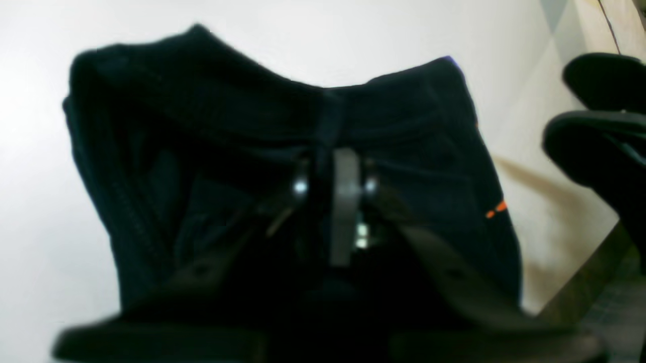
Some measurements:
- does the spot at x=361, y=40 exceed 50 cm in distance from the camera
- no
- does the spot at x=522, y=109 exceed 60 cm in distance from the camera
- no
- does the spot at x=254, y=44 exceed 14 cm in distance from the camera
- yes
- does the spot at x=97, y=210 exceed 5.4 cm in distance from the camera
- yes
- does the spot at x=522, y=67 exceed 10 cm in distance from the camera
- yes
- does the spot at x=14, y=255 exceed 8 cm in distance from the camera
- yes
